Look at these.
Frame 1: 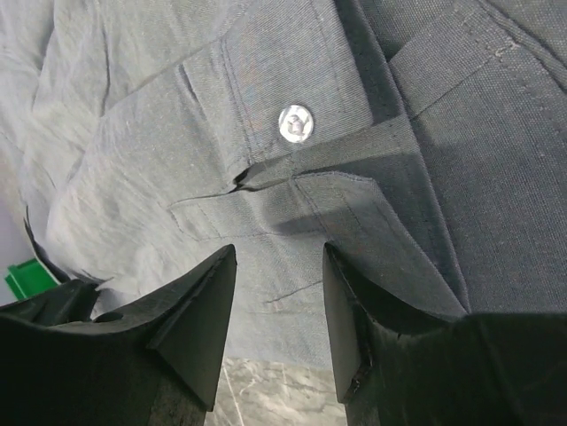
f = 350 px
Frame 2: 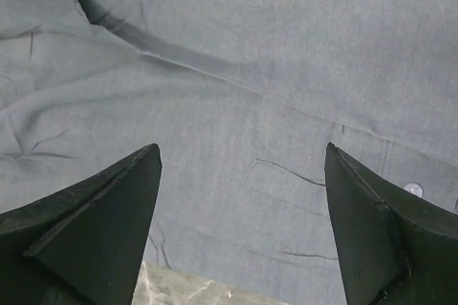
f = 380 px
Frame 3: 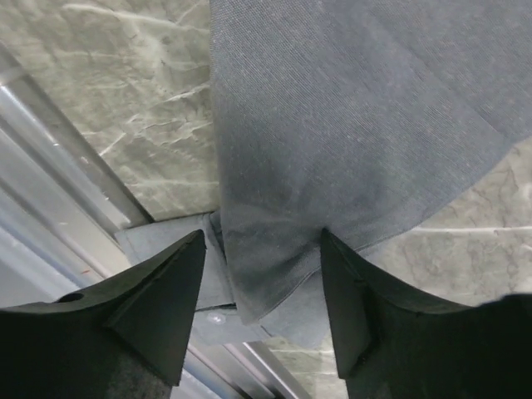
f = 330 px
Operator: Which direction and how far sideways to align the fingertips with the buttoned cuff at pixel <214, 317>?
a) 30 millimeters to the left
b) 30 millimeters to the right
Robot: a)
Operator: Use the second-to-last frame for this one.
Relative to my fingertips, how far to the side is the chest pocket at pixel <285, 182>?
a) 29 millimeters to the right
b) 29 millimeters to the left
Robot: a)
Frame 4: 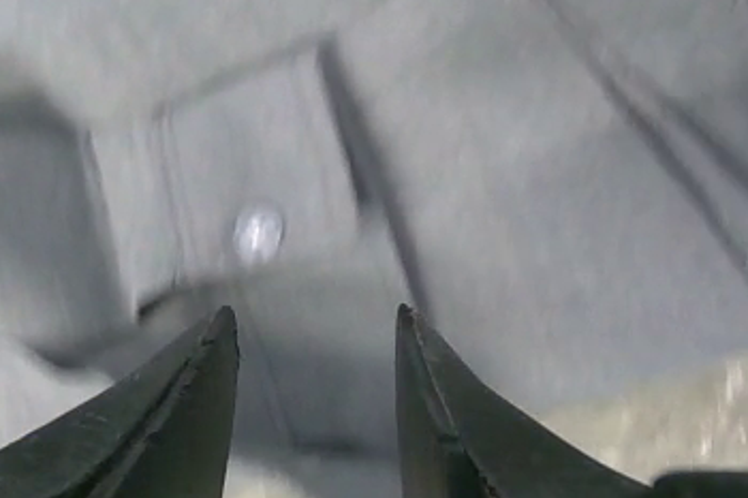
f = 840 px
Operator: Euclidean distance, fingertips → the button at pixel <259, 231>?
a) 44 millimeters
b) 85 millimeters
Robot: b)
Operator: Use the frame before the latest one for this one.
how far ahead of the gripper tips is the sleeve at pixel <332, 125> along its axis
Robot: 20 millimeters
